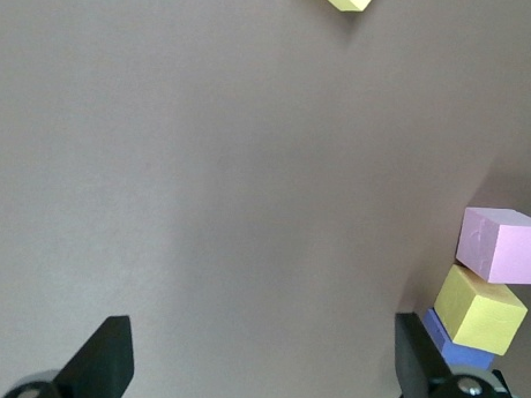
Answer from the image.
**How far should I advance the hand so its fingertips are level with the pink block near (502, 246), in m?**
Looks like 0.255 m.

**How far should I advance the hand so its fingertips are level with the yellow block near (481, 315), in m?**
Looks like 0.268 m.

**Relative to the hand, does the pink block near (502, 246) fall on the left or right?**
Should be right.

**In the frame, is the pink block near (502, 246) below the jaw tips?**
No.

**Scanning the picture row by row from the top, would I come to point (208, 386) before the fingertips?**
No.

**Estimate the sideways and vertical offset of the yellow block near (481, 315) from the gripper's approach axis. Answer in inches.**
In the tool frame, pointing the fingers straight at the yellow block near (481, 315) calls for a shift of 8.0 in right and 5.2 in down.

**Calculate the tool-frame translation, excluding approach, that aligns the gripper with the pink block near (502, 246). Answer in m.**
In the end effector's frame, pointing the fingers straight at the pink block near (502, 246) calls for a shift of 0.213 m right and 0.056 m down.

